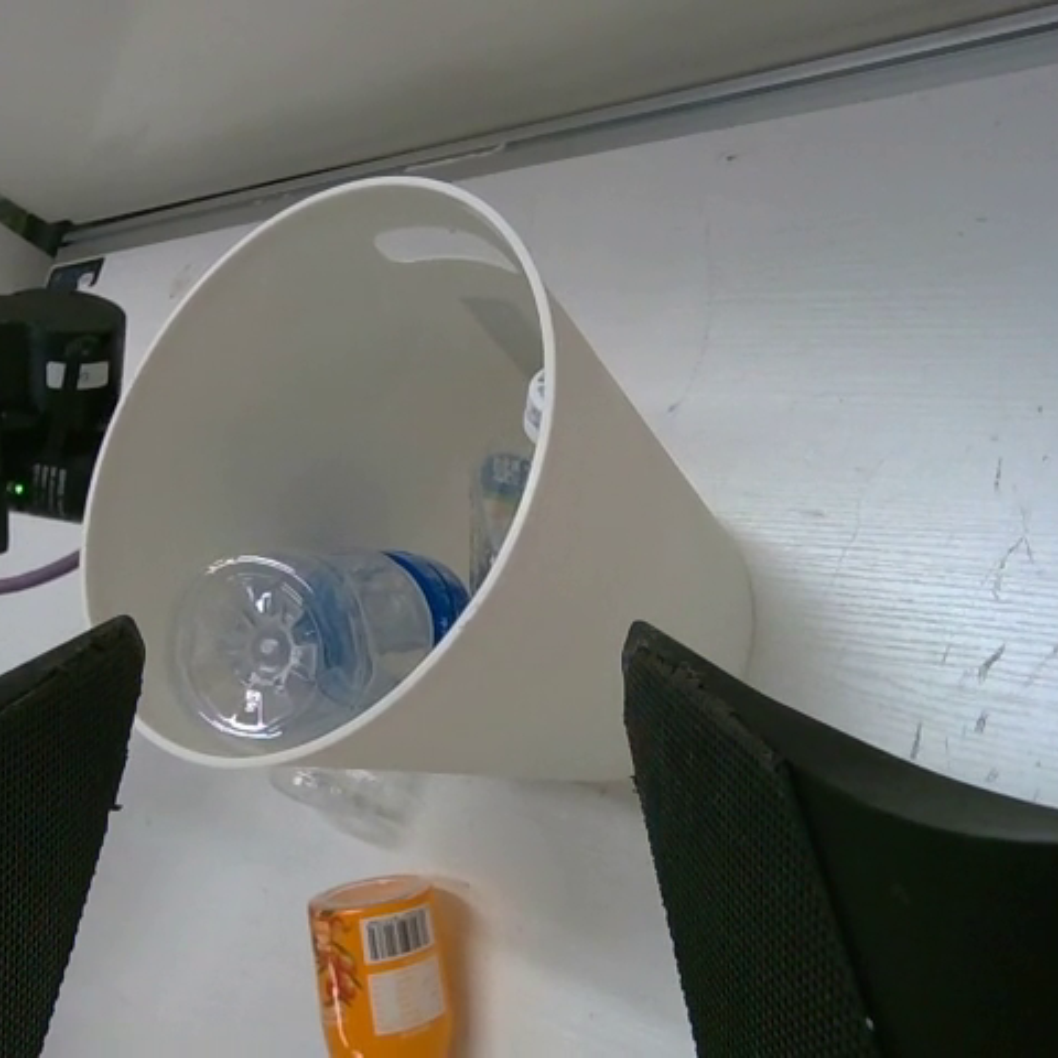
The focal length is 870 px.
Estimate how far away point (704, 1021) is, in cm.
10.6
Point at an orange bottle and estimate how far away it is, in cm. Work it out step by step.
Position in the image: (384, 992)
Edge pixels: (319, 979), (444, 963)
Size in pixels = sqrt((444 - 319)**2 + (979 - 963)**2) = 126 px
Physical size ~ 6.0 cm
Distance from the camera = focal length * physical size / size in pixels = 870 * 6.0 / 126 = 41.4 cm
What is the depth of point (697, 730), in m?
0.108
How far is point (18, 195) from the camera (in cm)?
95.2
